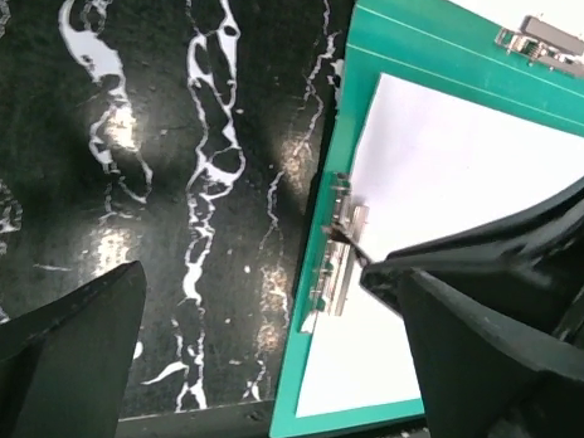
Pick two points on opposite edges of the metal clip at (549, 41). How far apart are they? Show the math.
Physical span ≈ 2.4 cm
Edge pixels: (540, 63), (556, 28)
Span in the image = √((556 - 540)² + (63 - 28)²) = 38 px
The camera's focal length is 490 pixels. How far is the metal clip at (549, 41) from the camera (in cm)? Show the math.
Distance = focal length · physical span / span in the image = 490 · 2.4 / 38 = 30.9 cm
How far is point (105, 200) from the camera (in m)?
0.221
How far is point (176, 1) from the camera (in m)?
0.218
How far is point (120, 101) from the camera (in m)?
0.215
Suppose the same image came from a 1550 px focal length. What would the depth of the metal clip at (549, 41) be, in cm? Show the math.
Distance = focal length · physical span / span in the image = 1550 · 2.4 / 38 = 97.9 cm
